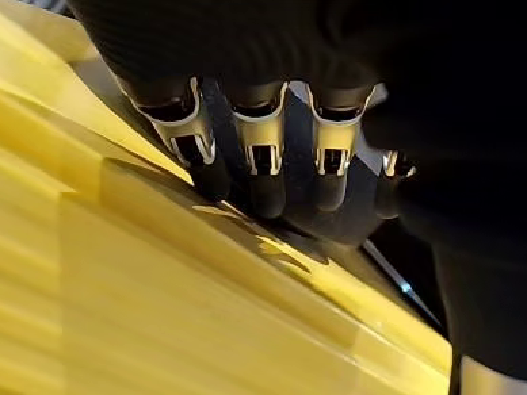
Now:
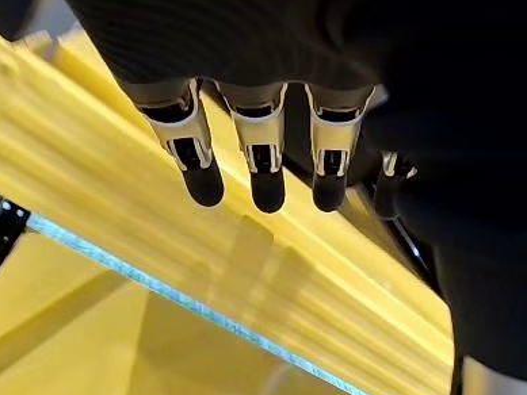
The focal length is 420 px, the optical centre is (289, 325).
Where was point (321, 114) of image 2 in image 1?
on the gripper
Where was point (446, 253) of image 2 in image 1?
on the gripper
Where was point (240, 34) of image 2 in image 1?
on the gripper
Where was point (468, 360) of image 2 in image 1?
on the gripper
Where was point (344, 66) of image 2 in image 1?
on the gripper
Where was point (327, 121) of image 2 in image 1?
on the gripper
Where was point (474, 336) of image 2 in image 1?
on the gripper
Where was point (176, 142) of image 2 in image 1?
on the gripper
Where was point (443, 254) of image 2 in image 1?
on the gripper
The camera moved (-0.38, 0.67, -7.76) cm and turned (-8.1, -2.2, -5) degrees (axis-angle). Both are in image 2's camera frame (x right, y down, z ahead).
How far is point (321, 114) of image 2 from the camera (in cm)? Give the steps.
Same point in image 1: it moves with the camera, so can't triangulate
Estimated depth ≈ 13.6 cm
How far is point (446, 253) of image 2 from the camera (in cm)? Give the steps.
Same point in image 1: it moves with the camera, so can't triangulate
Estimated depth ≈ 6.2 cm
